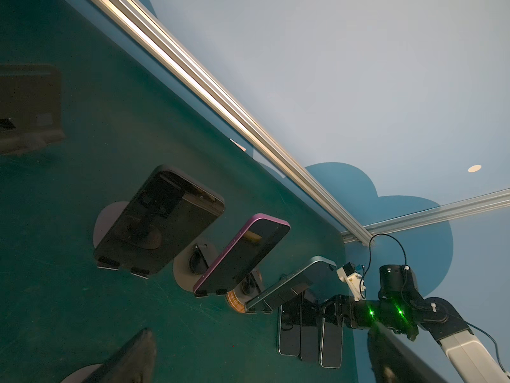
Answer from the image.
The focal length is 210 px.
Input: Using a depth slice that isolates whichever of the black phone at column 289, row 319 and the purple phone at column 263, row 230 is nearer, would the slice contain the purple phone at column 263, row 230?
Output: yes
Input: A robot ignoring depth compares the image sizes of the black phone at column 289, row 319 and the purple phone at column 263, row 230. Would it underestimate or overestimate the true size of the purple phone at column 263, row 230 relative to the black phone at column 289, row 319?
Output: overestimate
Input: To open up the sideways distance to the black phone at column 289, row 319, should the arm shift right or left as seen by the wrist camera?
Output: left
